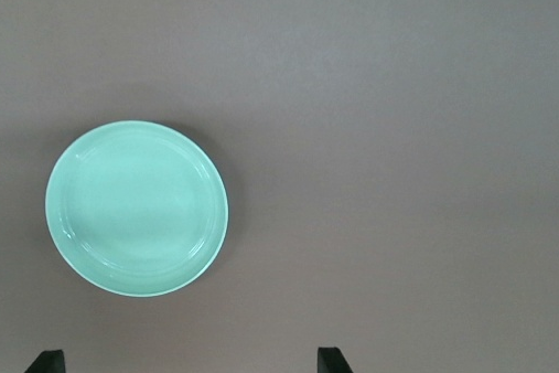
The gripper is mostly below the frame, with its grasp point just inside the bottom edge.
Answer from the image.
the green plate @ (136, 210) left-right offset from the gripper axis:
left: 8.1 centimetres
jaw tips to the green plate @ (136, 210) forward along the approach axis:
32.5 centimetres
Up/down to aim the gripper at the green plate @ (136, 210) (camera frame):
up
